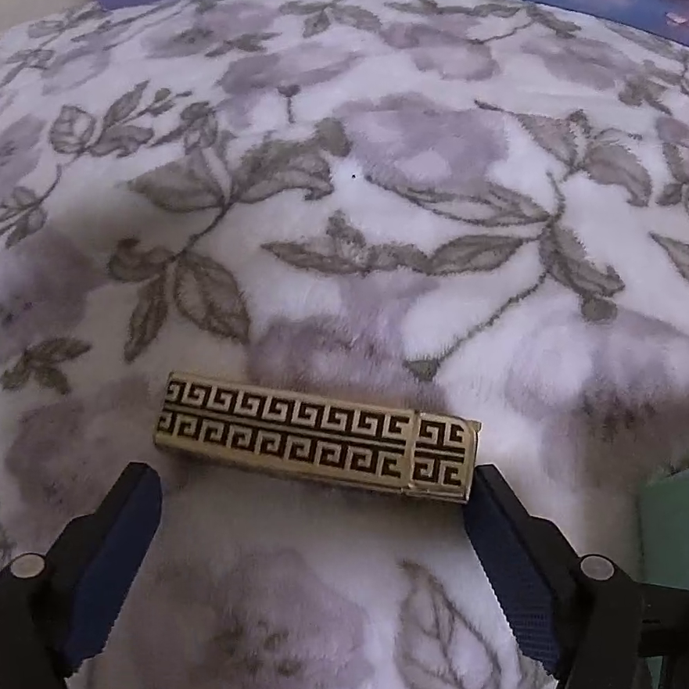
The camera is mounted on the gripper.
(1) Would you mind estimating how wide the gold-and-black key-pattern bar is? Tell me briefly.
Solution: roughly 0.020 meters
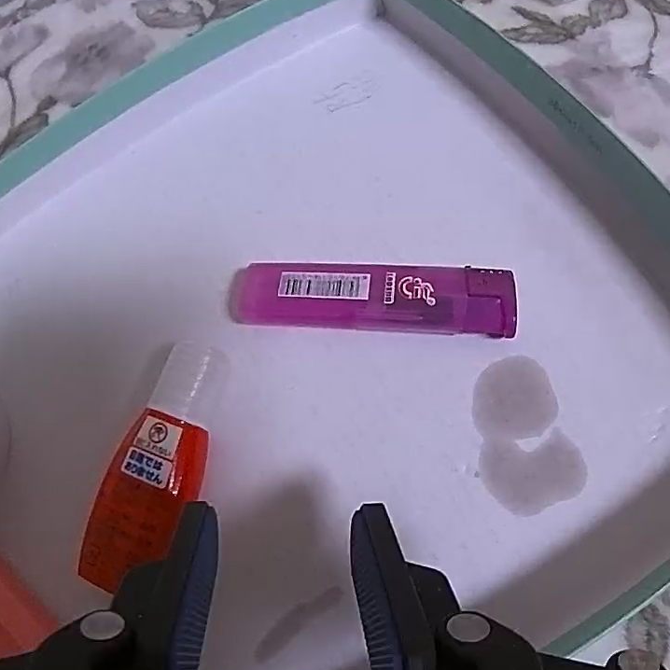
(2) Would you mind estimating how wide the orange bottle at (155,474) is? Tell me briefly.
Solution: roughly 0.025 meters
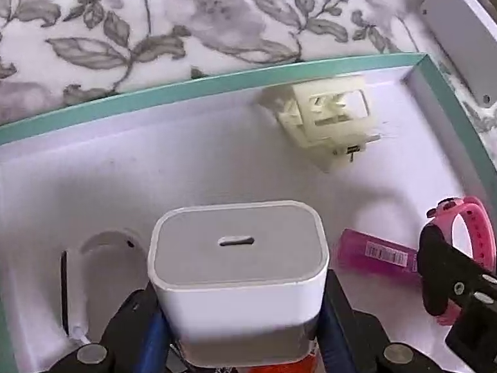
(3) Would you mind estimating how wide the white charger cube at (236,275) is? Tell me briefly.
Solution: roughly 0.039 meters
